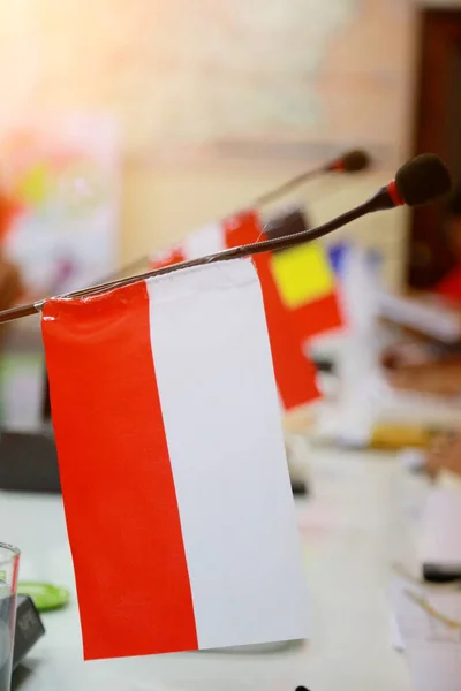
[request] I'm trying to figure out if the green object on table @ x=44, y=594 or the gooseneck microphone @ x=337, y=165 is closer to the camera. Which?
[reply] green object on table
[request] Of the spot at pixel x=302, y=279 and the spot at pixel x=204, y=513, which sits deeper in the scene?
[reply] spot at pixel x=302, y=279
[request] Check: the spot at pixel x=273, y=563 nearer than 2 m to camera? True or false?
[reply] true
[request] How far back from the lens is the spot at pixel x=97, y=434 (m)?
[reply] 1.054
